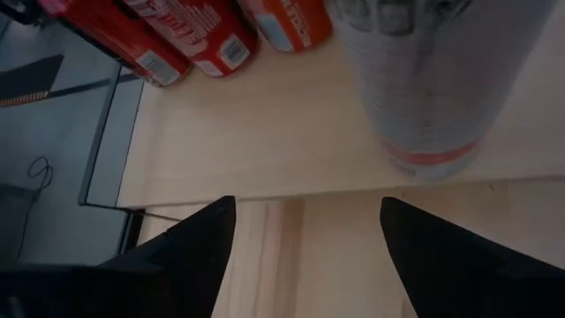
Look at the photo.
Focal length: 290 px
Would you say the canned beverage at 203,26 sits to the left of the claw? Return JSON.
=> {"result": true}
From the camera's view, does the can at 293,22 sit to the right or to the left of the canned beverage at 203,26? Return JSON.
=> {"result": "right"}
